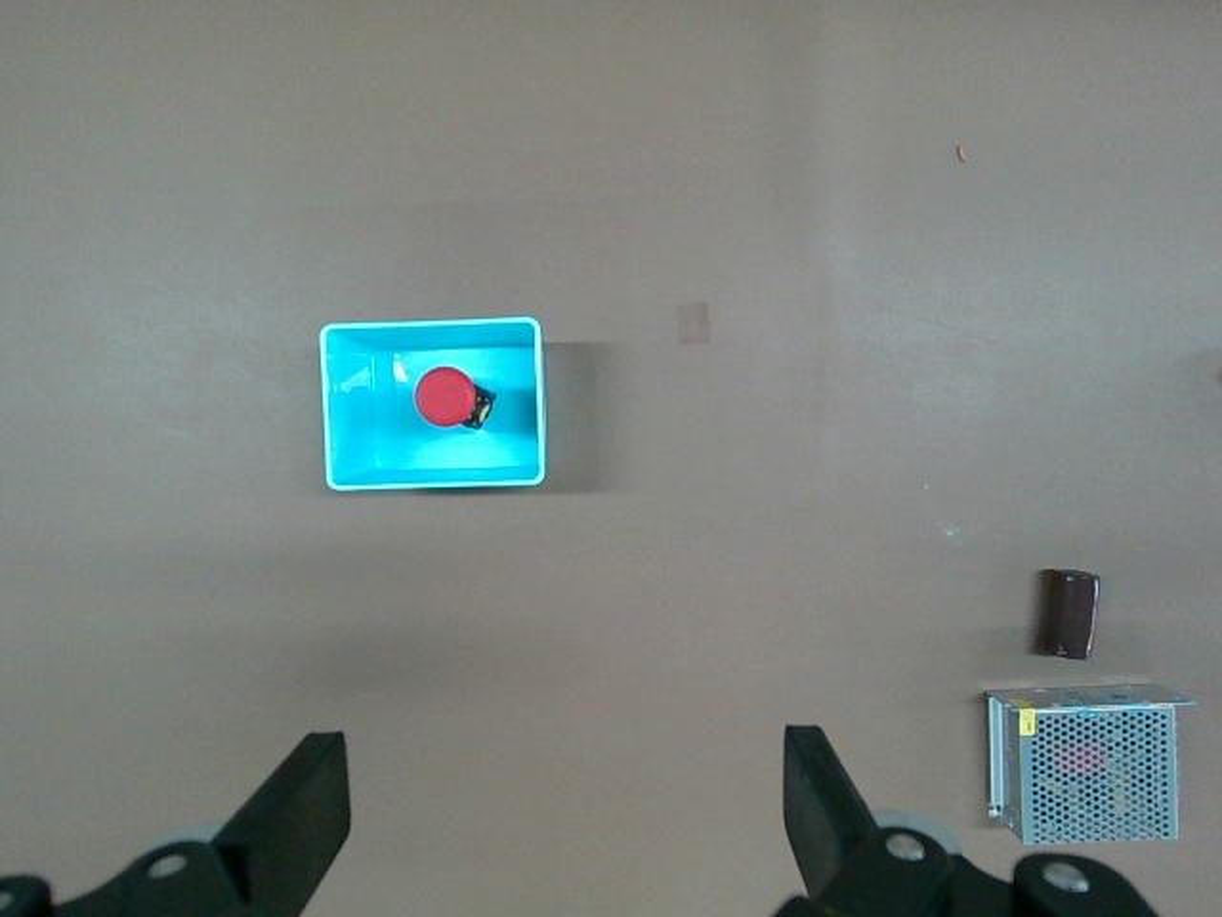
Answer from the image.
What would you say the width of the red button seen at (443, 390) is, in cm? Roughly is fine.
4 cm

